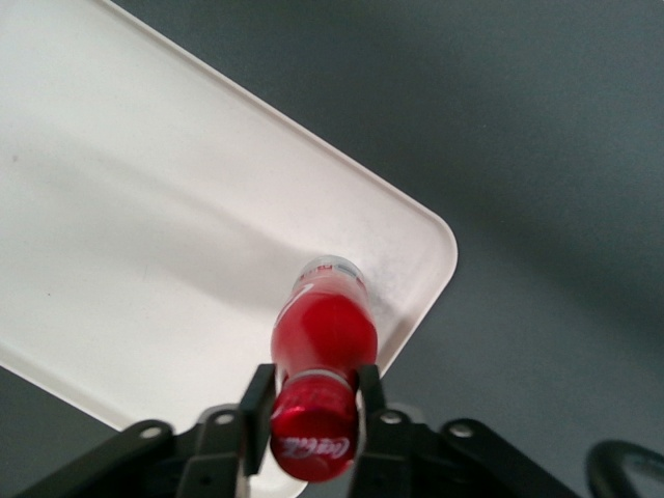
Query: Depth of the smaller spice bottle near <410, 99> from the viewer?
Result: I don't see the smaller spice bottle anywhere in the frame.
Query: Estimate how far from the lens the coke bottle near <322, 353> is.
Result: 152 millimetres.
